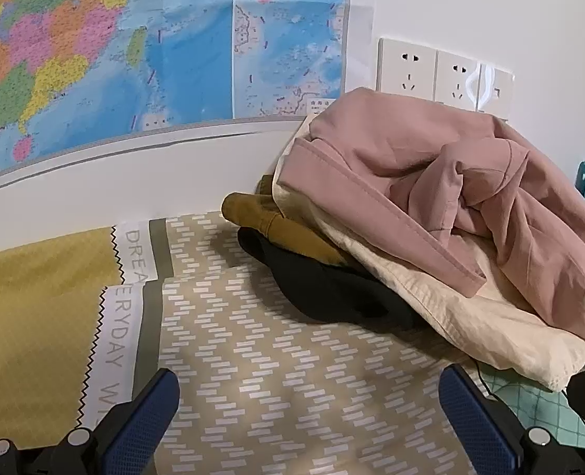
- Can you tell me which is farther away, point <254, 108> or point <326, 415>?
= point <254, 108>
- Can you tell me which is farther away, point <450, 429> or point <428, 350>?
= point <428, 350>
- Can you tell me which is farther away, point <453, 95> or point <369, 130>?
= point <453, 95>
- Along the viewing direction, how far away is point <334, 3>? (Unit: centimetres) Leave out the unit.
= 28.6
